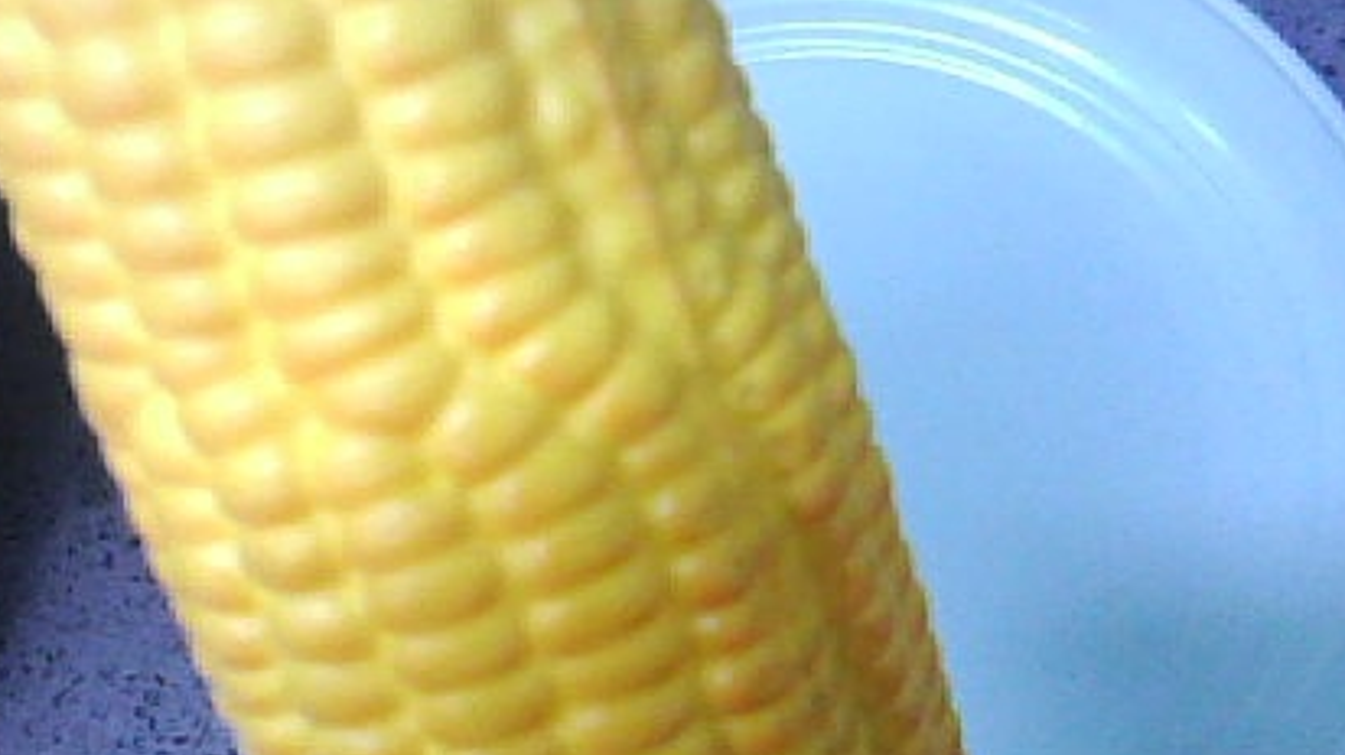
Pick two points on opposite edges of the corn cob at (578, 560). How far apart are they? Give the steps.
Real size ≈ 4.3 cm
Opposite edges: (220, 704), (870, 443)
Size in the image = √((870 − 220)² + (704 − 443)²) = 700 px
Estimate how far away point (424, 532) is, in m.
0.089
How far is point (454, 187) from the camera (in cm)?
8.4
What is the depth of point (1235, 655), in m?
0.251
